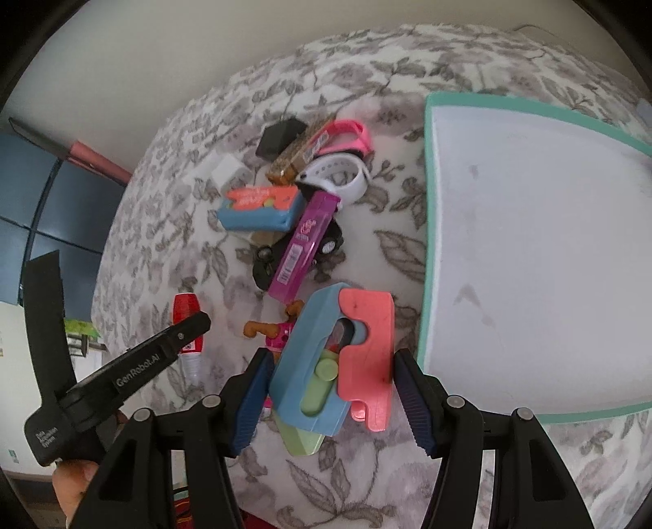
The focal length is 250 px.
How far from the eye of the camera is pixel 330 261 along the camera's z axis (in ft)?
0.62

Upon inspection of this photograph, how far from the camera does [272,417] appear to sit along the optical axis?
181mm

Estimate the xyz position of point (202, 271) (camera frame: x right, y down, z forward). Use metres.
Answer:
(-0.141, -0.017, 0.251)

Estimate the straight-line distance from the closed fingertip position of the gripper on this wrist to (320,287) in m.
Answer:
0.07

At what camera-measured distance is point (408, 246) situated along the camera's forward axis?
0.547ft

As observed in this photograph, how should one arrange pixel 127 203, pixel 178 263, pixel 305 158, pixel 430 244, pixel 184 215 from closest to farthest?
pixel 430 244, pixel 305 158, pixel 178 263, pixel 184 215, pixel 127 203

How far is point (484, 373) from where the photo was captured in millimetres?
126

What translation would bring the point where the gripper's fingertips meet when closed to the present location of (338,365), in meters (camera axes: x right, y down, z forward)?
(0.002, -0.002, -0.022)

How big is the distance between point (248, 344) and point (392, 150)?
20.8 cm

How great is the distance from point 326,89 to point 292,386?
311 millimetres

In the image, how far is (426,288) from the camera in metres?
0.13

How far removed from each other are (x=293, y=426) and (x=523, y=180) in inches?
8.48

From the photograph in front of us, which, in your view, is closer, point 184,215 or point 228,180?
point 228,180

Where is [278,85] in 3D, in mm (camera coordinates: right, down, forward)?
(-82, -317, 293)

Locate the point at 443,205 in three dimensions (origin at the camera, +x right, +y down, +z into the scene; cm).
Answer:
(8.0, -5.7, 15.7)

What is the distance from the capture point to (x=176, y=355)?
125 millimetres

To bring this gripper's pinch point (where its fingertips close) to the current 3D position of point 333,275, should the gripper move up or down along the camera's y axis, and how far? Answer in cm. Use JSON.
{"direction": "up", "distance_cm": 4.5}

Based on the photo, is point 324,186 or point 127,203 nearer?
point 324,186

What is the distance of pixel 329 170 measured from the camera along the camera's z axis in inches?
7.98

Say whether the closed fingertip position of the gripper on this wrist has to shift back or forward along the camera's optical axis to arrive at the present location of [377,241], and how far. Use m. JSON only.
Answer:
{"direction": "forward", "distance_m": 0.048}

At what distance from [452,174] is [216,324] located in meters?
0.24

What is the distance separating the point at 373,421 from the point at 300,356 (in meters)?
0.05

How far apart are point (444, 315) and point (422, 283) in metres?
0.03

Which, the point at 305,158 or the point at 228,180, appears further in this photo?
the point at 228,180

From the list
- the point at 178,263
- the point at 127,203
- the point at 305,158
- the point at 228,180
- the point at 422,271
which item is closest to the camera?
the point at 422,271

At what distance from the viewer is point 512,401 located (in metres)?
0.11

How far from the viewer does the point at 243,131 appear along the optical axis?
271mm
